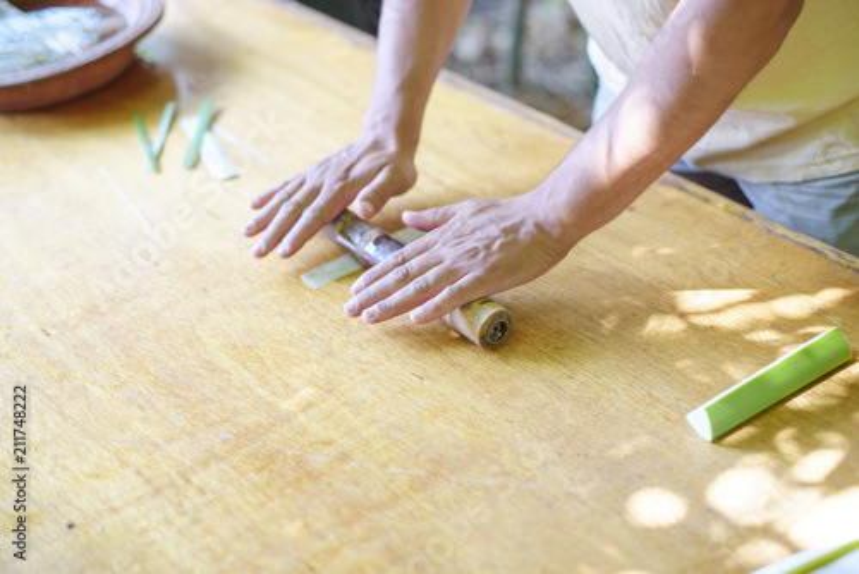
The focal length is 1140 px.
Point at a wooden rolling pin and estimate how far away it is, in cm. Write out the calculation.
Location: (383, 244)
Edges: (334, 220), (505, 339)
Apparent size = √((505 − 334)² + (339 − 220)²) = 208 px
Physical size ≈ 17.0 cm
Distance = focal length × physical size ÷ apparent size = 1140 × 17.0 ÷ 208 = 93.2 cm
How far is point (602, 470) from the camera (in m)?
0.831
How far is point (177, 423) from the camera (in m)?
0.874
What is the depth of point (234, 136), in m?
1.213
